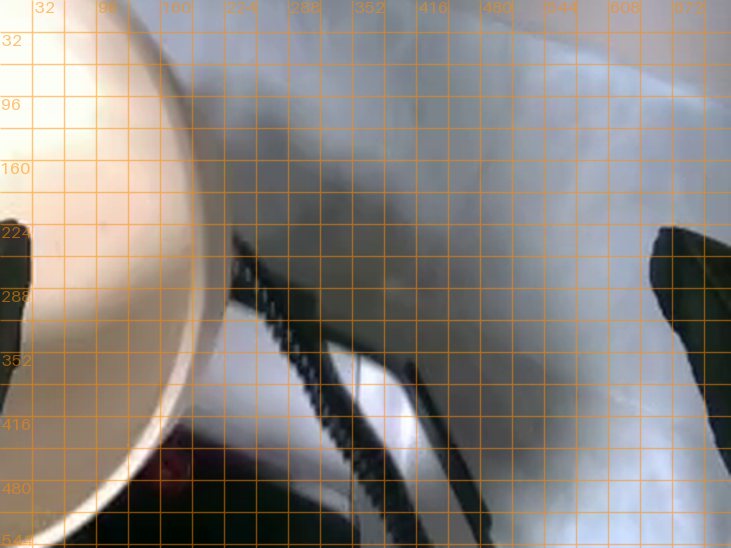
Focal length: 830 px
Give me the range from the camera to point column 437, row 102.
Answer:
73.2 cm.
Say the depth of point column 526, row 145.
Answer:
72.2 cm.
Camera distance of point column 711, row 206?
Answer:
69.9 cm.
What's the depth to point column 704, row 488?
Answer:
70.9 cm.
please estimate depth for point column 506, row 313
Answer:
73.5 cm.
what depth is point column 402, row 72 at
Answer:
73.5 cm.
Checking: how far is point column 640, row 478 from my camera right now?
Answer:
71.7 cm.
